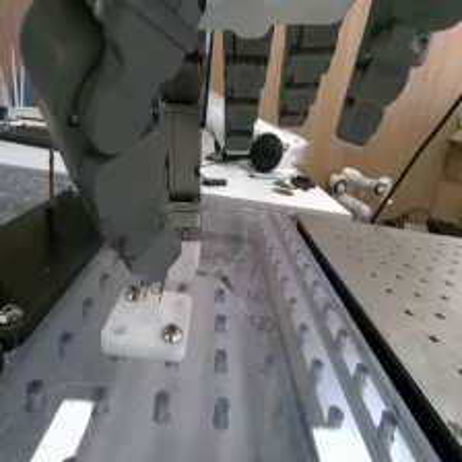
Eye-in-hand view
gripper aperture needed for the small white block at column 145, row 341 in mm? Answer: 40 millimetres
Could you estimate how far the small white block at column 145, row 341 is from the camera in mm? Answer: 129 millimetres
